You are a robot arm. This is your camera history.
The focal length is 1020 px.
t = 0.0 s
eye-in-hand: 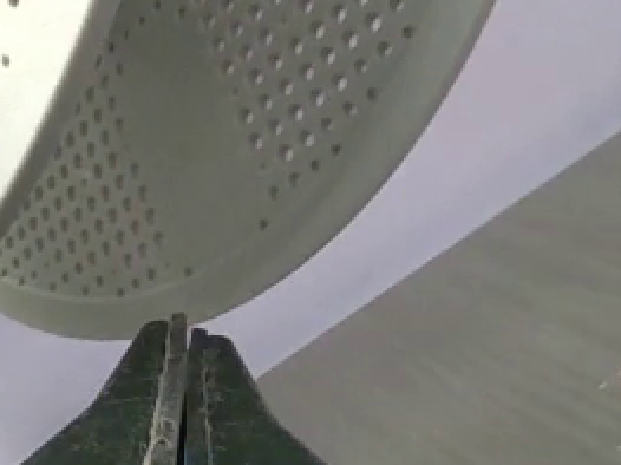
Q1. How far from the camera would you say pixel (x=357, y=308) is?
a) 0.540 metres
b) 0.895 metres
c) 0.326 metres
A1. b

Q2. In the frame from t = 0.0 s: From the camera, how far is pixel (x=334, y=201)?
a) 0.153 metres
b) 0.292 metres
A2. a

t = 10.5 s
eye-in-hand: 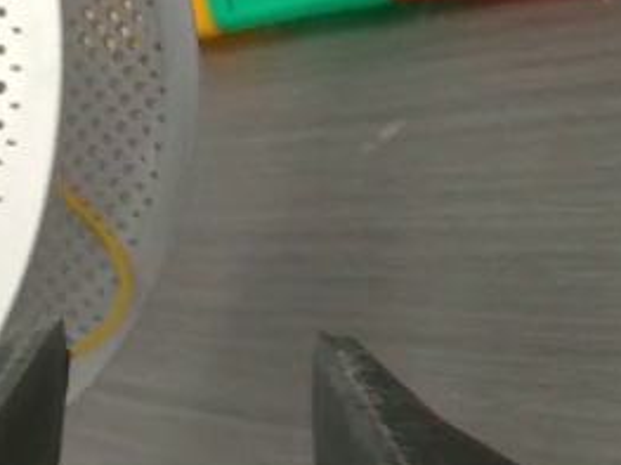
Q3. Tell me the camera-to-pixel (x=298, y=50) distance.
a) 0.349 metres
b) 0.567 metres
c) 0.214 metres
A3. b

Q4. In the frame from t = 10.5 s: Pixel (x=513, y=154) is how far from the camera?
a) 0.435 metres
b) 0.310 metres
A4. a

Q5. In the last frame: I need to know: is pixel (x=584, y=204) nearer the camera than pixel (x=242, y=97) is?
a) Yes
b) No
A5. a

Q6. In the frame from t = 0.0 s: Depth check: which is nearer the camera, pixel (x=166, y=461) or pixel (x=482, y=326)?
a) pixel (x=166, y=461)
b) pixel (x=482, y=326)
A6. a

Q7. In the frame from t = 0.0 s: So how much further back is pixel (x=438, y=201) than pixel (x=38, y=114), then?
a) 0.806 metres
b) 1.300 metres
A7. a

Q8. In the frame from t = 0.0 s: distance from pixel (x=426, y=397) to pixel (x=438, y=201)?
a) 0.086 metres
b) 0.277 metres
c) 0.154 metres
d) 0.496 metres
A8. b

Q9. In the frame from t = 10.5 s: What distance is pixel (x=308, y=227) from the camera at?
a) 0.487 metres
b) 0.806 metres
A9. a

